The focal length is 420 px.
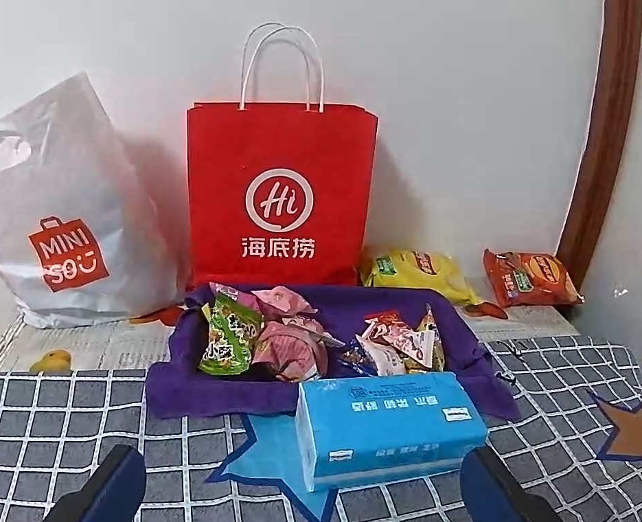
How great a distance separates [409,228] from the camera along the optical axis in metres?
0.700

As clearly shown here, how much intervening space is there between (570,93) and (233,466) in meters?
0.780

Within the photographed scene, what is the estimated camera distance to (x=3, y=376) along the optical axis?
0.362 m

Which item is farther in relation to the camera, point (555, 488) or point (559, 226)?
point (559, 226)

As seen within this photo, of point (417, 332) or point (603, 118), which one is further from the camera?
point (603, 118)

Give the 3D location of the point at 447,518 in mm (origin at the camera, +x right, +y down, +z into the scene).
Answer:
(110, 211, 295)

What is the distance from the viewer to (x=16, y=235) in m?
0.432

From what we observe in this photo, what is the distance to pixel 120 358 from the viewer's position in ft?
1.482

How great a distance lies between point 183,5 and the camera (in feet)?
1.568

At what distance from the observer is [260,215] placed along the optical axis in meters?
0.534

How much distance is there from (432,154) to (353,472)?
19.87 inches

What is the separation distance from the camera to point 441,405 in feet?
1.125

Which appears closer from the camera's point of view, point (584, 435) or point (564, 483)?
point (564, 483)

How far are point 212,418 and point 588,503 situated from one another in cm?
38.5

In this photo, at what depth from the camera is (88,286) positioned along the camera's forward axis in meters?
0.478

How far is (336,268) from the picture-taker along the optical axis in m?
0.576

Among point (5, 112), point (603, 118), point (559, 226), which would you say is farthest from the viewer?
point (559, 226)

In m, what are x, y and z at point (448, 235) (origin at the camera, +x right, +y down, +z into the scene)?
(0.222, -0.050, 0.718)

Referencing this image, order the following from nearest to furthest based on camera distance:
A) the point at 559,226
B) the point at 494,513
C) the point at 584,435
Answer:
the point at 494,513 < the point at 584,435 < the point at 559,226

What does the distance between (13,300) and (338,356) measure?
1.939ft

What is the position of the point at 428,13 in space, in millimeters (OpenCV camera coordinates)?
(159, -375, 539)

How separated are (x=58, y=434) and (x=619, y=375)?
2.393 feet

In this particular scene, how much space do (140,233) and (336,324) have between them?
27.6 cm
